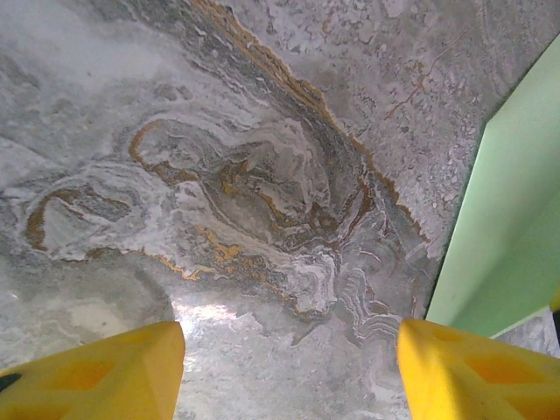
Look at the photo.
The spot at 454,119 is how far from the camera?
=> 12.6 cm.
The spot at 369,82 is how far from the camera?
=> 10.0 cm.
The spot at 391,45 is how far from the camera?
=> 9.9 cm.
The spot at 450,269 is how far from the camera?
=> 16.5 cm.
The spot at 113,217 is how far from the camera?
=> 7.7 cm.
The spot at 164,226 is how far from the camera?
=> 8.4 cm.
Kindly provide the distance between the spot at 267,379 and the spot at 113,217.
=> 8.5 cm.
